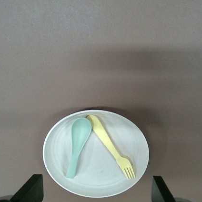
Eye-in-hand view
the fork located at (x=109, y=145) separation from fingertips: 191 mm
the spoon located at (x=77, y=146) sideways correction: left by 51 mm
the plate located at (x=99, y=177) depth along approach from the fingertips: 224 mm
